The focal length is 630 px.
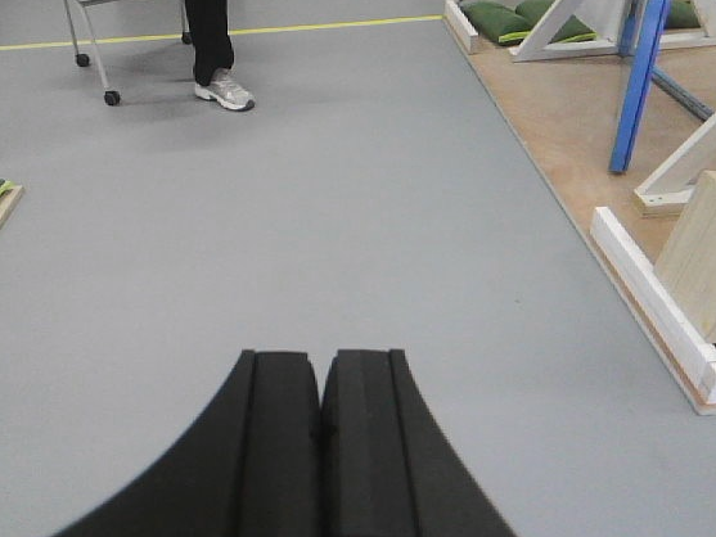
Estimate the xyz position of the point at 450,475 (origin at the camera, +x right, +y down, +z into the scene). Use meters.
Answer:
(0.015, 0.033, 0.107)

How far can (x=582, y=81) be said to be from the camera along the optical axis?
2.368 meters

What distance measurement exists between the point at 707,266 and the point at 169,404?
104.7 cm

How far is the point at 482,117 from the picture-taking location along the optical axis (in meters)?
2.214

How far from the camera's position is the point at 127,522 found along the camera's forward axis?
89 mm

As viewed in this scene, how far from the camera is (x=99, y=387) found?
4.283 ft

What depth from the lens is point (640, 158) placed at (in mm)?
1925

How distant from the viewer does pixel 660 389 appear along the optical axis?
1263 millimetres

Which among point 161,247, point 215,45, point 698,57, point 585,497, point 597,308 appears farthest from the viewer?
point 698,57

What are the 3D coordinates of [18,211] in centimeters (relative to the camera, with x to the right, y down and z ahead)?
(-100.3, -16.9, 185.1)

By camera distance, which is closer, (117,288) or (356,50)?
(117,288)

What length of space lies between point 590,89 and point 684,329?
51.96 inches

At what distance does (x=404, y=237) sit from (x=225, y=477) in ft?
5.208

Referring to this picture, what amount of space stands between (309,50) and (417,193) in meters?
1.294

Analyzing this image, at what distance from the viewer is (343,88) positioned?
2.465 meters

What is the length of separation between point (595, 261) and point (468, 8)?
1.785 meters

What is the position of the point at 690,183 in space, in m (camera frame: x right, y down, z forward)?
(0.862, -0.224, 1.714)

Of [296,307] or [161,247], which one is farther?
[161,247]

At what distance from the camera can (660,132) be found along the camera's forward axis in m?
2.046

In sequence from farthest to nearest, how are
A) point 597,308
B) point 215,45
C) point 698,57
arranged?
point 698,57, point 215,45, point 597,308

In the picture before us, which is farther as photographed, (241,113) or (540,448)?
(241,113)

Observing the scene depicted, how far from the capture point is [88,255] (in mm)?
1670

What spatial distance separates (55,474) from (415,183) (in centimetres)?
120.1
